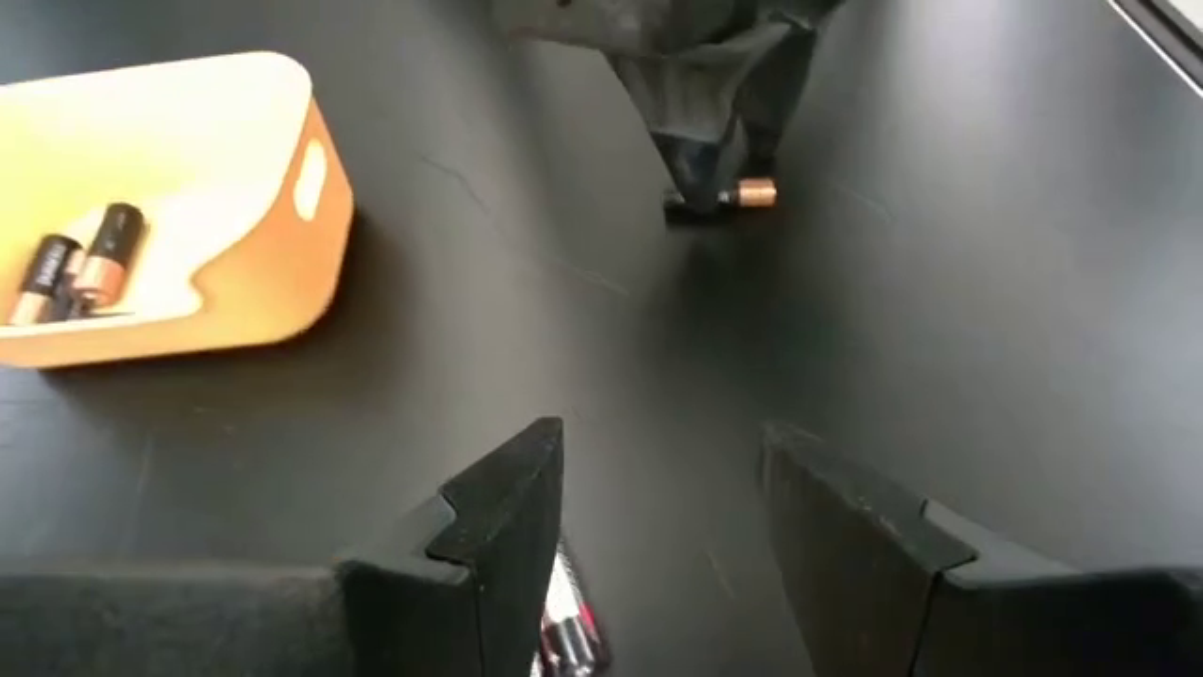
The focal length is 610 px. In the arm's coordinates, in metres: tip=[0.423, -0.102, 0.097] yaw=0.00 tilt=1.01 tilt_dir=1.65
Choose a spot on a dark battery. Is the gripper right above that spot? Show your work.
Dark battery: pixel (574, 651)
Where the gripper would land: (682, 601)
Error right in the picture ≈ -0.033 m
Error up in the picture ≈ -0.014 m
Picture right, in the arm's axes = (cos(yaw), sin(yaw)) = (cos(0.00), sin(0.00)) = (1.000, 0.000)
Picture up, in the arm's axes = (-sin(yaw), cos(yaw)) = (0.000, 1.000)
Move = error right × picture right + error up × picture up = -0.033 × (1.000, 0.000) + (-0.014) × (0.000, 1.000) = (-0.033, -0.014) m
Goal = tip + move = (0.423, -0.102) + (-0.033, -0.014) = (0.390, -0.116) m
Distance to move = √((-0.033)² + (-0.014)²) = 0.036 m
Lined up (within 0.02 m)? 0.036 ≥ 0.02, so no
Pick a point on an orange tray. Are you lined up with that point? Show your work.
Orange tray: pixel (190, 140)
Where the gripper would land: (682, 601)
Error right in the picture ≈ -0.198 m
Error up in the picture ≈ 0.181 m
Picture right, in the arm's axes = (cos(yaw), sin(yaw)) = (cos(0.00), sin(0.00)) = (1.000, 0.000)
Picture up, in the arm's axes = (-sin(yaw), cos(yaw)) = (0.000, 1.000)
Move = error right × picture right + error up × picture up = -0.198 × (1.000, 0.000) + 0.181 × (0.000, 1.000) = (-0.198, 0.181) m
Goal = tip + move = (0.423, -0.102) + (-0.198, 0.181) = (0.225, 0.079) m
Distance to move = √((-0.198)² + 0.181²) = 0.268 m
Lined up (within 0.02 m)? 0.268 ≥ 0.02, so no
